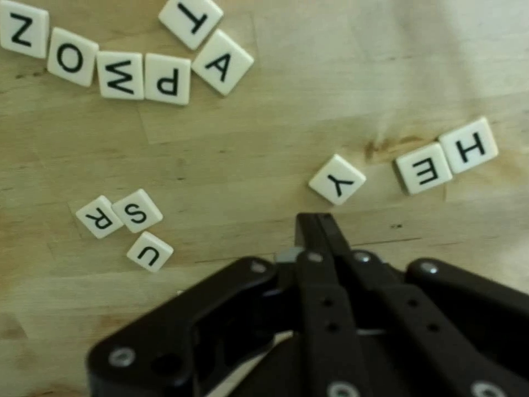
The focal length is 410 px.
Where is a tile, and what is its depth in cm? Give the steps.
Pixel: (73, 49)
Edges: (49, 48), (94, 65)
Size in the image = √((94 − 49)² + (65 − 48)²) = 48 px
Actual size ≈ 1.9 cm
Depth = focal length × actual size ÷ size in the image = 410 × 1.9 ÷ 48 = 16.2 cm
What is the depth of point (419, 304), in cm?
9.6
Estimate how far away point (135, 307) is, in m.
0.235
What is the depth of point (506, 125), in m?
0.166
